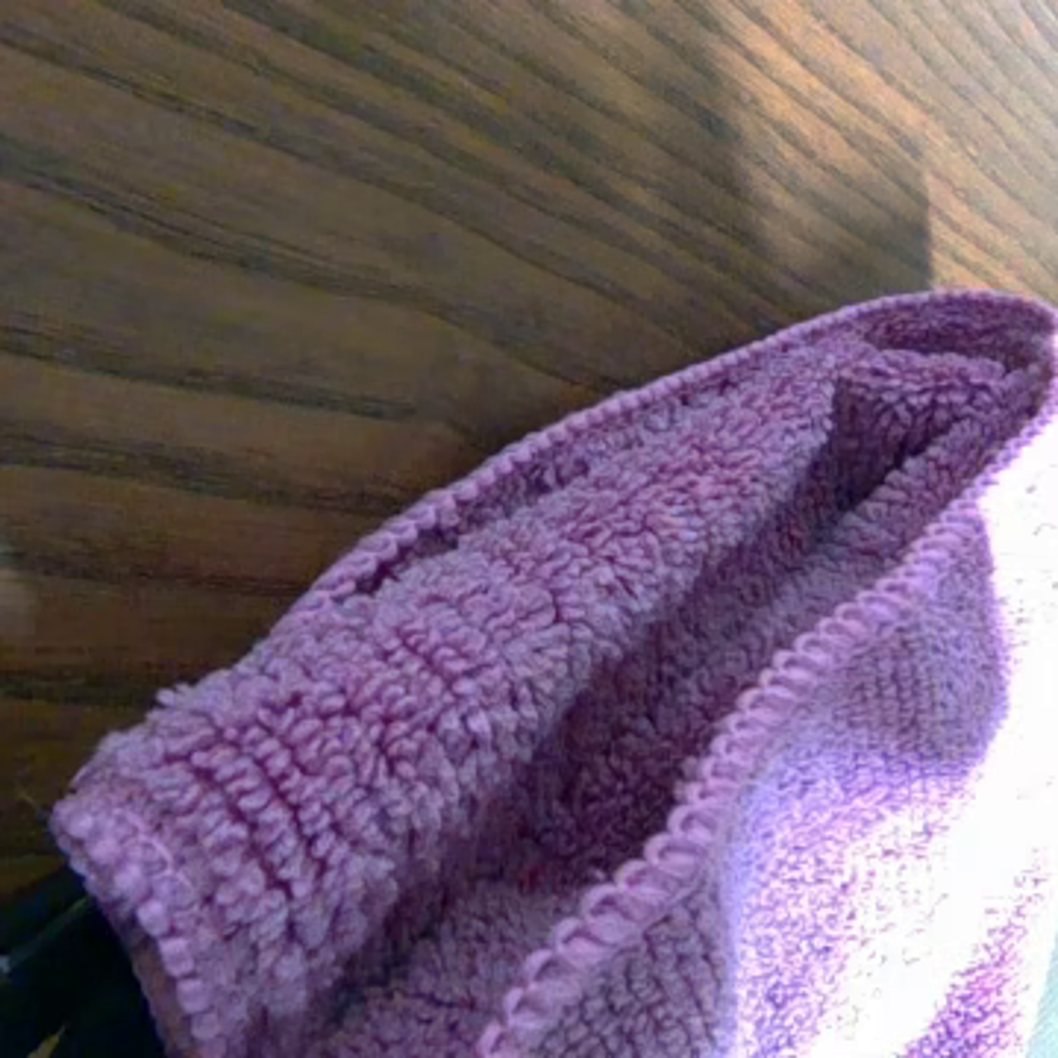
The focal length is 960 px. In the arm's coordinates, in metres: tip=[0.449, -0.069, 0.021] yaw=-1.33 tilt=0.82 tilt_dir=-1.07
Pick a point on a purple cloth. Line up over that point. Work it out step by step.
Purple cloth: at (609, 794)
Going straight down, the gripper lands at: (645, 868)
Offset right in the picture ≈ 0.000 m
Offset up in the picture ≈ 0.006 m
Picture right, in the arm's axes = (cos(yaw), sin(yaw)) = (cos(-1.33), sin(-1.33)) = (0.238, -0.971)
Picture up, in the arm's axes = (-sin(yaw), cos(yaw)) = (0.971, 0.238)
Move = offset right * picture right + offset up * picture up = 0.000 * (0.238, -0.971) + 0.006 * (0.971, 0.238) = (0.006, 0.001) m
Goal = tip + move = (0.449, -0.069) + (0.006, 0.001) = (0.455, -0.068) m
Distance to move = sqrt(0.006^2 + 0.001^2) = 0.006 m
Lined up before the move (within 0.02 m)? 0.006 < 0.02, so yes
